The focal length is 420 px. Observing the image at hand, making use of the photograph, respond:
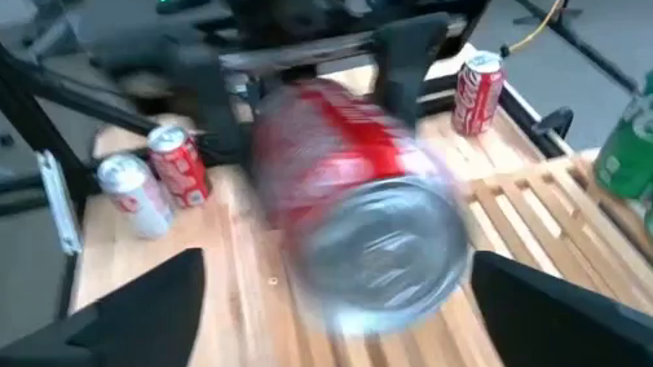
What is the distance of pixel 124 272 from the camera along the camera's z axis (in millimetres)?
583

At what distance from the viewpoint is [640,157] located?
35.7cm

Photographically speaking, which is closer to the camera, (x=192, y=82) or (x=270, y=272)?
(x=192, y=82)

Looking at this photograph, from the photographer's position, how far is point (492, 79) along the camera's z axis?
627 mm

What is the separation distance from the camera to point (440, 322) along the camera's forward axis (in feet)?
1.091

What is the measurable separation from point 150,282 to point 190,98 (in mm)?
119

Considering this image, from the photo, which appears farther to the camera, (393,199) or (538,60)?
(538,60)

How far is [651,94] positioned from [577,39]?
2381mm

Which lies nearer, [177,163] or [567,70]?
[177,163]

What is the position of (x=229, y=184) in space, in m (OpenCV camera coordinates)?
(-0.160, 0.001, 0.681)

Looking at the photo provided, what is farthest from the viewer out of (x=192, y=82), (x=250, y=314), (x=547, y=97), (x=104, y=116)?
(x=547, y=97)

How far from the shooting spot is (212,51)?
17.6 centimetres

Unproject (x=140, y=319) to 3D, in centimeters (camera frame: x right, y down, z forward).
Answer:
(-3.2, 2.3, 6.9)

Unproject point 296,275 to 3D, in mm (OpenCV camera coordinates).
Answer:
(-9, 27, 123)

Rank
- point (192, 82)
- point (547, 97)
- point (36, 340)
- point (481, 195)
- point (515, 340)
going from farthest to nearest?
point (547, 97)
point (481, 195)
point (192, 82)
point (515, 340)
point (36, 340)

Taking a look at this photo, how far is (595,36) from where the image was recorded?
233.5cm

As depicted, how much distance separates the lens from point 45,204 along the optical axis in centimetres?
67.4

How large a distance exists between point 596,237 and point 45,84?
656 millimetres

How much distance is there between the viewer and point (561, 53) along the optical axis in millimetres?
2275

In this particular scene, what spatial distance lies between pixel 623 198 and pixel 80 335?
17.82 inches

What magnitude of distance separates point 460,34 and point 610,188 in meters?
0.273

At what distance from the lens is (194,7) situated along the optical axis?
0.967 m

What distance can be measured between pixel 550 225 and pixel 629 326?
35.7 cm
